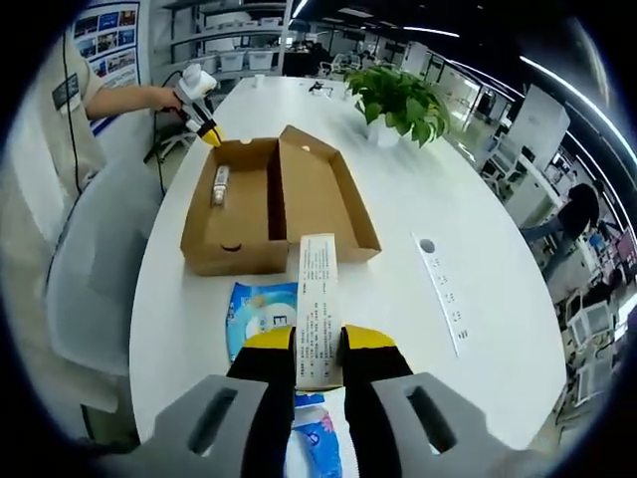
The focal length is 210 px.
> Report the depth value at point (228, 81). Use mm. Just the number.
2371
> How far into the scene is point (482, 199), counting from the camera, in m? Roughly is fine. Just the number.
0.61
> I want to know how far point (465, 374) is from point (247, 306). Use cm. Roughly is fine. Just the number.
40
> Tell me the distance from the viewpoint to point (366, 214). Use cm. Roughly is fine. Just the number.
38
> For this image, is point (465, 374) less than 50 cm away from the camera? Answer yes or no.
yes
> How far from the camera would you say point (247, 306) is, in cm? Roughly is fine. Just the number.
26
